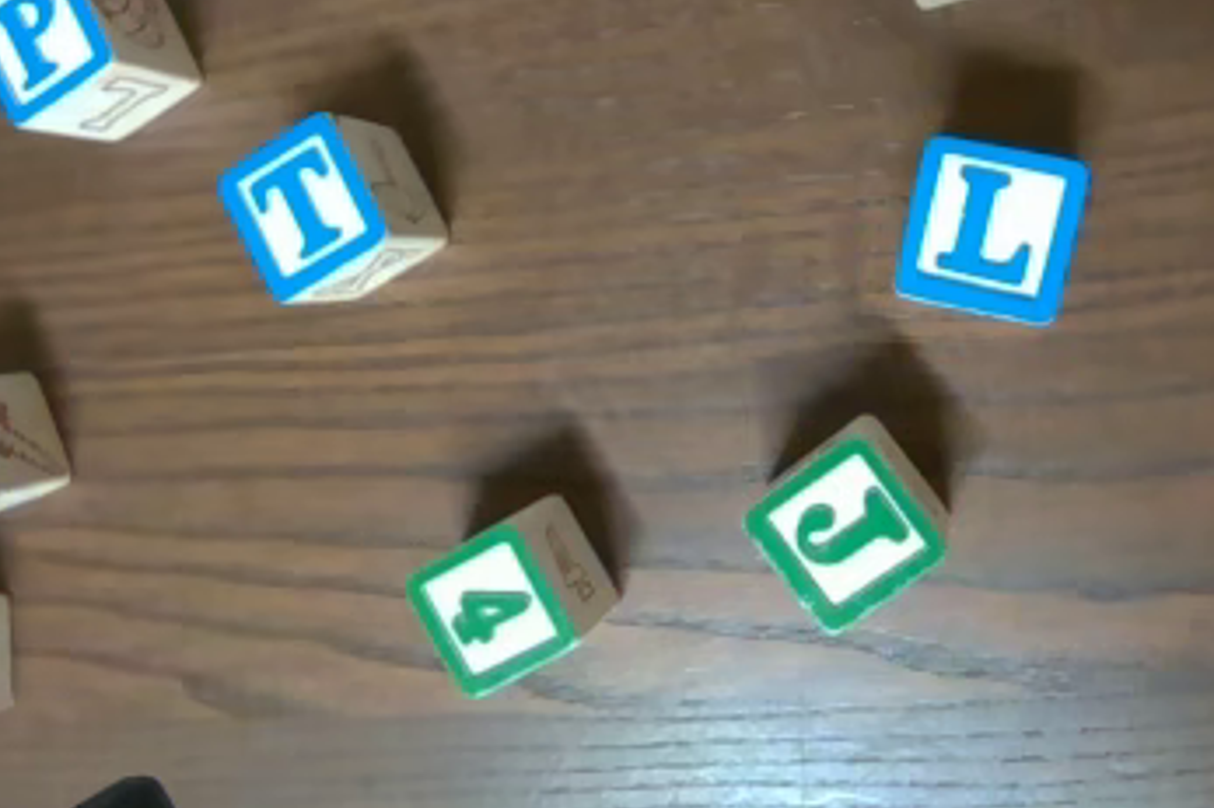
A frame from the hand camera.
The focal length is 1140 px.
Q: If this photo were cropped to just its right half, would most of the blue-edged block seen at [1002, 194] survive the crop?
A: yes
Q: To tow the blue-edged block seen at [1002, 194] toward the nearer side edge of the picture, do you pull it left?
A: no
